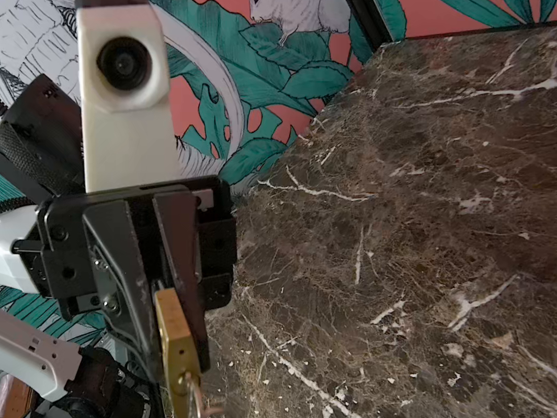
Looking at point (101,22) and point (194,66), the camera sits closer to point (101,22).
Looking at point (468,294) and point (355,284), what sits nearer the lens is point (468,294).
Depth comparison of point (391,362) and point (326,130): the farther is point (326,130).
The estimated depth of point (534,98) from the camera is fifty centimetres.
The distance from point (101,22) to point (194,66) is sixty centimetres.
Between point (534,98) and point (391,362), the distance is thirty-three centimetres.
